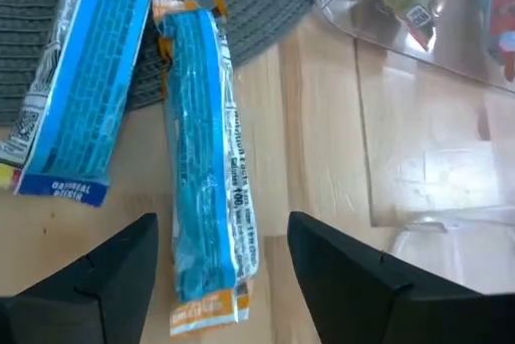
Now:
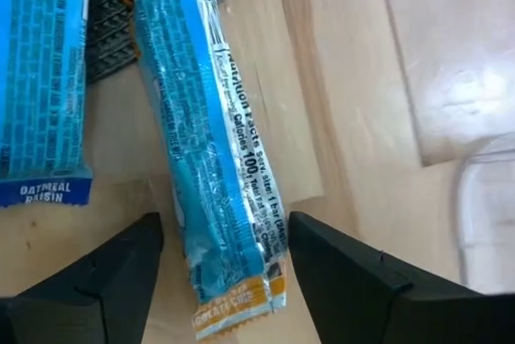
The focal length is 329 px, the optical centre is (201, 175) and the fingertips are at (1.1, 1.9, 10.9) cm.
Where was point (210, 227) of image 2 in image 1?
[199, 240]
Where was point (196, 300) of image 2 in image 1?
[176, 300]
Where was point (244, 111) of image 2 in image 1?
[239, 156]
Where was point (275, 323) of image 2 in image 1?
[234, 333]
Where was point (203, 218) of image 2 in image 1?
[195, 232]
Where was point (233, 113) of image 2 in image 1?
[231, 156]
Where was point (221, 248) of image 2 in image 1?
[204, 260]
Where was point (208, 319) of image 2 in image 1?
[182, 319]
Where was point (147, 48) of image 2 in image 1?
[175, 95]
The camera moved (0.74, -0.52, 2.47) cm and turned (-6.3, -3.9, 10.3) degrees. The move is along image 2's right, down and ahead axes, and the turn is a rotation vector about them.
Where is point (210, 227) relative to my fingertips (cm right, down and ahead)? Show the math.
Same point in image 1: (199, 240)
Lens distortion: small
With the camera's turn undone = (199, 240) rotated by (6.3, 3.9, -10.3) degrees = (229, 201)
Shift in y = 201 - 227 = -26 px
Pixels from centre = 201 - 175 = 26 px
Depth = (focal length · move down - pixels from centre · move ahead) / shift = (329 · (-0.52) - 26 · 2.47) / (-26) = (-171.08 - 64.22) / (-26) = -235.3 / (-26) = 9.1 cm
Right of the camera = (x - centre x) · depth / focal length = (210 - 201) · 9.1 / 329 = 0.2 cm
Down from the camera = (y - centre y) · depth / focal length = (227 - 175) · 9.1 / 329 = 1.4 cm
From the fingertips = (right, down, depth) - fingertips = (0.2, 1.4, 9.1) - (1.1, 1.9, 10.9) = (-0.9, -0.5, -1.8) cm
Between the fingers? maybe
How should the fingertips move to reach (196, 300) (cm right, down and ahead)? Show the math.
Same point in image 1: (176, 300)
Lens distortion: small
With the camera's turn undone = (176, 300) rotated by (6.3, 3.9, -10.3) degrees = (218, 261)
Shift in y = 261 - 300 = -39 px
Pixels from centre = 261 - 175 = 86 px
Depth = (focal length · move down - pixels from centre · move ahead) / shift = (329 · (-0.52) - 86 · 2.47) / (-39) = (-171.08 - 212.42) / (-39) = -383.5 / (-39) = 9.8 cm
Right of the camera = (x - centre x) · depth / focal length = (196 - 201) · 9.8 / 329 = -0.1 cm
Down from the camera = (y - centre y) · depth / focal length = (300 - 175) · 9.8 / 329 = 3.7 cm
From the fingertips = (right, down, depth) - fingertips = (-0.1, 3.7, 9.8) - (1.1, 1.9, 10.9) = (-1.2, 1.8, -1.1) cm
Between the fingers? maybe
